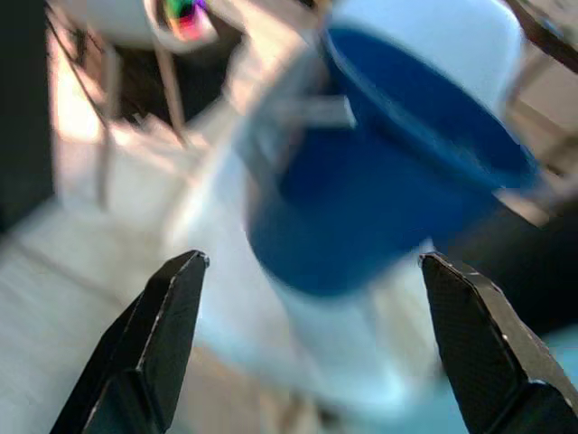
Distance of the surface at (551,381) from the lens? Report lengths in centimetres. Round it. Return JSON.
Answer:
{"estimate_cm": 6}
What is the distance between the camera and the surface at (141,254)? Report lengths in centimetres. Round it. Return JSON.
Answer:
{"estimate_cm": 89}
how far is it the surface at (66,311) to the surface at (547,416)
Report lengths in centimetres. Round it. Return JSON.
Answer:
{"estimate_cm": 91}
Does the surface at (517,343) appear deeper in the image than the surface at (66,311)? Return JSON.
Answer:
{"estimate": false}
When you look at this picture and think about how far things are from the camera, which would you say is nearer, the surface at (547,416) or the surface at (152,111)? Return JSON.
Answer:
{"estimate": "surface at (547,416)"}
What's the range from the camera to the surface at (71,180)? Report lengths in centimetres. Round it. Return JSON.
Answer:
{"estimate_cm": 89}
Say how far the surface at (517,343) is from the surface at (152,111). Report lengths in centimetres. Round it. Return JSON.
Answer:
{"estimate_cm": 120}
